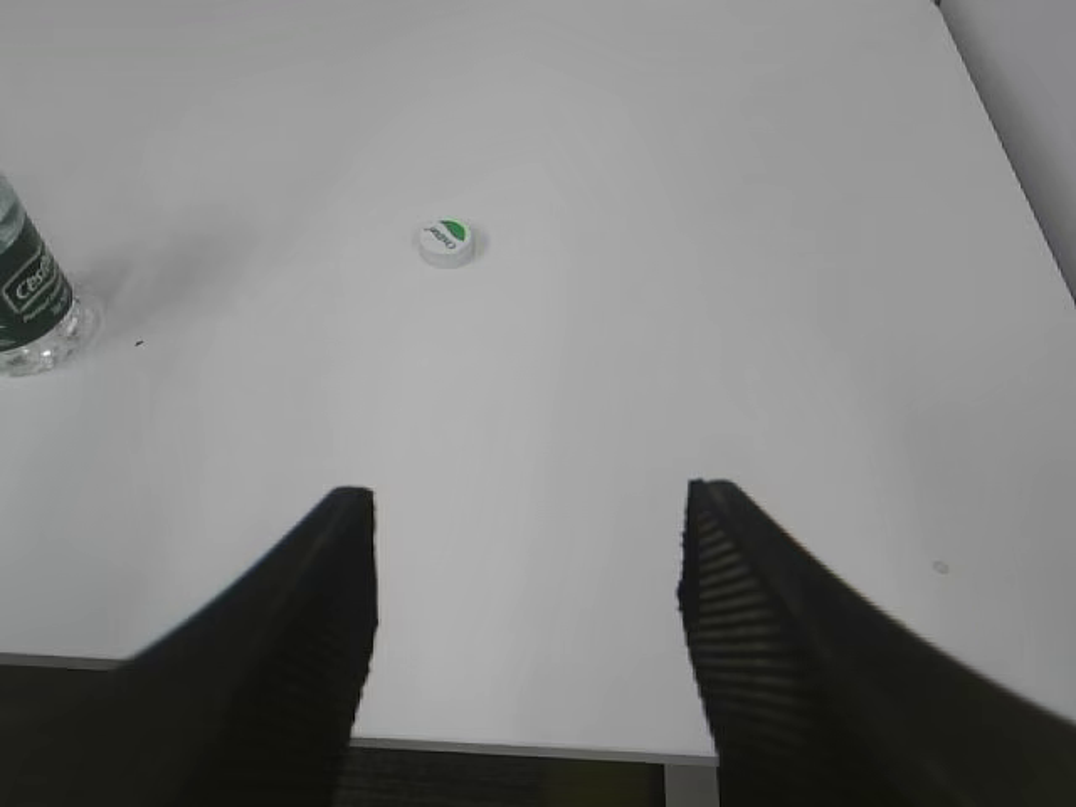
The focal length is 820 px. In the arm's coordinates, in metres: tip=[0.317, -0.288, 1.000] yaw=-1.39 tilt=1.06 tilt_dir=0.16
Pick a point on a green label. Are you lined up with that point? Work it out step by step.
Green label: pixel (36, 290)
Going straight down, the gripper lands: below the image
Offset right in the image ≈ -0.218 m
Offset up in the image ≈ 0.213 m
Image right, in the arm's axes = (cos(yaw), sin(yaw)) = (cos(-1.39), sin(-1.39)) = (0.180, -0.984)
Image up, in the arm's axes = (-sin(yaw), cos(yaw)) = (0.984, 0.180)
Move = offset right * image right + offset up * image up = -0.218 * (0.180, -0.984) + 0.213 * (0.984, 0.180) = (0.170, 0.253) m
Goal = tip + move = (0.317, -0.288) + (0.170, 0.253) = (0.487, -0.035) m
Distance to move = sqrt(0.170^2 + 0.253^2) = 0.305 m
Lined up (within 0.02 m)? 0.305 >= 0.02, so no
